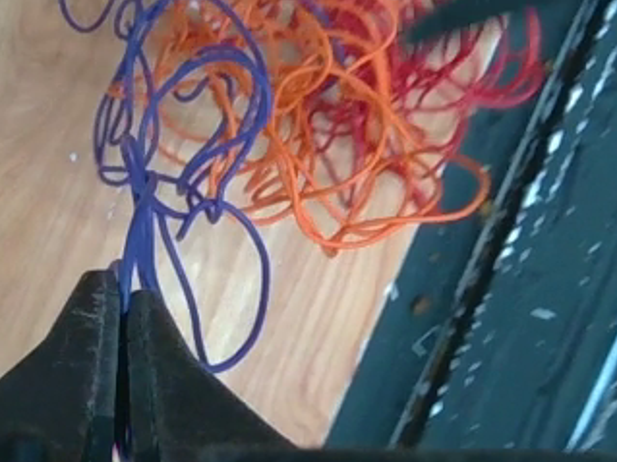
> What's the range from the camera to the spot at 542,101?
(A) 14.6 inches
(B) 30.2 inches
A
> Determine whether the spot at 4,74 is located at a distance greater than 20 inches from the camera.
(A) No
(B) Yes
A
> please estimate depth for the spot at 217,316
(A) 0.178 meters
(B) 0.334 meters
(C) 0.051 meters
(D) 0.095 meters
B
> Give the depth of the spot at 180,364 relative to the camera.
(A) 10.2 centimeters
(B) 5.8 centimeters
A
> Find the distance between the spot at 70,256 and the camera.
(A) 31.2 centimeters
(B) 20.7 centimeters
A
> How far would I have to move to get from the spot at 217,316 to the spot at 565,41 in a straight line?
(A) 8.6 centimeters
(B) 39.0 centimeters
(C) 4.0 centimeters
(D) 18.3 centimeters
D
